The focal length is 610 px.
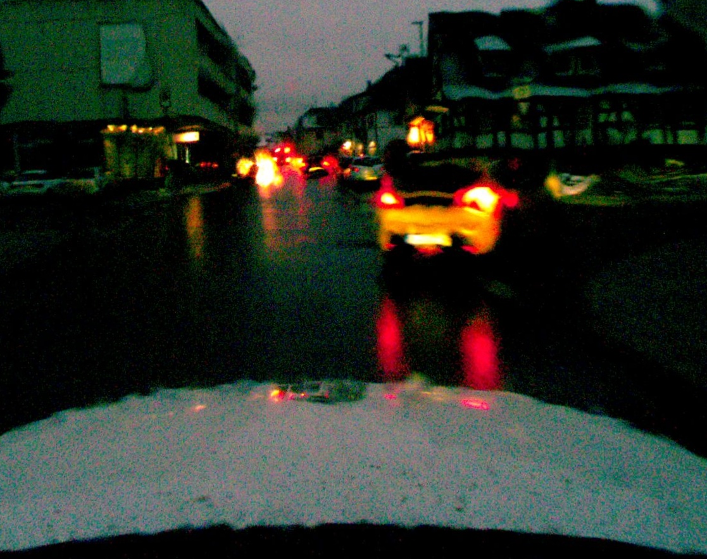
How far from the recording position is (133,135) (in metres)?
34.6

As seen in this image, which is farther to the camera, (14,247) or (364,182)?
(364,182)

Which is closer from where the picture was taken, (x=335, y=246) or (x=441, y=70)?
(x=335, y=246)

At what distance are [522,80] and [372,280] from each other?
13.3 m

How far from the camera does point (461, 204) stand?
7.58 m

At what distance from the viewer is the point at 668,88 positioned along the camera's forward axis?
2738cm

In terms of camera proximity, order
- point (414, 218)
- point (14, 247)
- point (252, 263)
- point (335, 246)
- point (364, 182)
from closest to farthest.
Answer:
1. point (414, 218)
2. point (252, 263)
3. point (335, 246)
4. point (14, 247)
5. point (364, 182)

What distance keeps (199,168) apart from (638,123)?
2888 cm

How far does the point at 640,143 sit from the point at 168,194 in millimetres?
20661

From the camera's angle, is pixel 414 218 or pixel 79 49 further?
pixel 79 49

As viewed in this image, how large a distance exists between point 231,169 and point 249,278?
38374mm

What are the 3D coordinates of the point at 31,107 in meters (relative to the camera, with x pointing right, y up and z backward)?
(-19.12, 9.76, -33.86)

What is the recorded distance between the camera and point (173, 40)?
1322 inches

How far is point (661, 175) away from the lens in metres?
26.1

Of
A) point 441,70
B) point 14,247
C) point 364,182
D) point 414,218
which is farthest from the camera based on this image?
point 441,70

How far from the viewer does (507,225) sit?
315 inches

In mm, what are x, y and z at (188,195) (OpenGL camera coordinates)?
(-7350, 3562, -26475)

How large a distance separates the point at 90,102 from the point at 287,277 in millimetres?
31767

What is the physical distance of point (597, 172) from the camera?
2641 cm

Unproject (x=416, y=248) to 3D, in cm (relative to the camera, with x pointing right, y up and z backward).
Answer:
(74, 39, -784)

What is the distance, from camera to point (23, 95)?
3340 centimetres

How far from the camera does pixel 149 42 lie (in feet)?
110

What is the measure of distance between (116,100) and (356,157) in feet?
55.0
